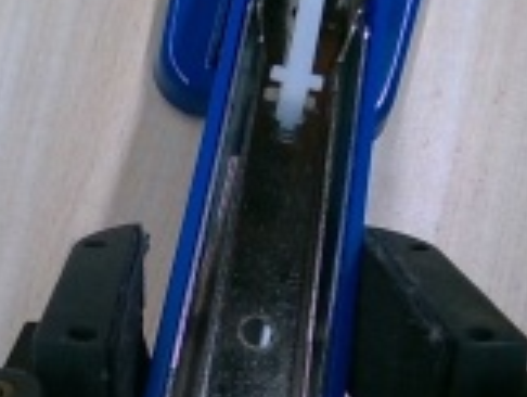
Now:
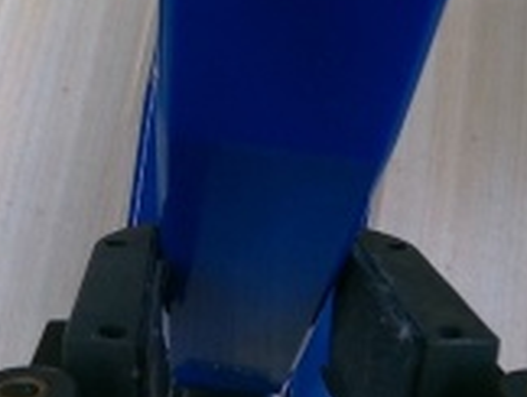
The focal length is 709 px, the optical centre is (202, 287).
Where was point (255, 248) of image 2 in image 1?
moved
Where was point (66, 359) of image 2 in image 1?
on the gripper
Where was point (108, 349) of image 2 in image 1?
on the gripper
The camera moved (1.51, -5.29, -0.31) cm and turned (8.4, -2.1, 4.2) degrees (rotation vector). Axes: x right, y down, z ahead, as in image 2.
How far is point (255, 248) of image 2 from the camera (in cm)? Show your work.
Match in image 1: it moved, so can't triangulate
Depth ≈ 8.6 cm
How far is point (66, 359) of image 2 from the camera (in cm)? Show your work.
Match in image 1: it moves with the camera, so can't triangulate
Depth ≈ 7.5 cm
